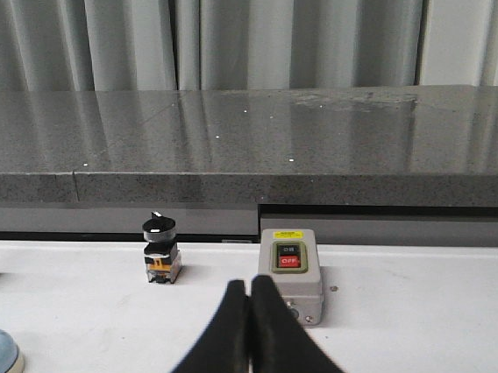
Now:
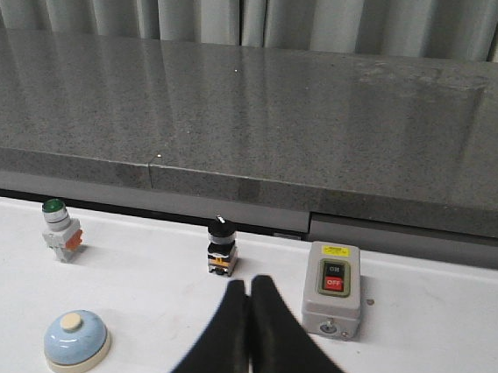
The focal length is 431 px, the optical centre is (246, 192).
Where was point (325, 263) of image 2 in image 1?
[278, 245]
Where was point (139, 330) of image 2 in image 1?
[60, 348]
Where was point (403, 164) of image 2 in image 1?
[348, 151]
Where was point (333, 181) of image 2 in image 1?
[278, 169]
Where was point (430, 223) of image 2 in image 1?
[384, 200]
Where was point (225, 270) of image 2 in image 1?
[167, 277]
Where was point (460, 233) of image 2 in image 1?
[416, 209]
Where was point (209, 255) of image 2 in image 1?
[147, 258]
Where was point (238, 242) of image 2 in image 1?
[181, 249]
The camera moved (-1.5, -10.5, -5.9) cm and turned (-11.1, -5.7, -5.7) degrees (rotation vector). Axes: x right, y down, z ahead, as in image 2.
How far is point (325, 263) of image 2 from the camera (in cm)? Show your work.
Match in image 1: (278, 245)
Lens distortion: small
With the camera's turn undone = (278, 245) rotated by (11.1, 5.7, 5.7) degrees = (320, 166)
Parallax in y = 166 - 263 = -97 px
Pixels from centre = 166 - 192 = -26 px
Depth = (focal length * move down - pixels from centre * move ahead) / parallax = (431 * (-10.5) - (-26) * (-5.9)) / (-97) = (-4525.5 - 153.4) / (-97) = -4678.9 / (-97) = 48.2 cm
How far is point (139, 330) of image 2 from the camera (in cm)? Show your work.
Match in image 1: (60, 348)
Lens distortion: small
With the camera's turn undone = (60, 348) rotated by (11.1, 5.7, 5.7) degrees = (107, 240)
Parallax in y = 240 - 330 = -90 px
Pixels from centre = 240 - 192 = 48 px
Depth = (focal length * move down - pixels from centre * move ahead) / parallax = (431 * (-10.5) - 48 * (-5.9)) / (-90) = (-4525.5 - (-283.2)) / (-90) = -4242.3 / (-90) = 47.1 cm
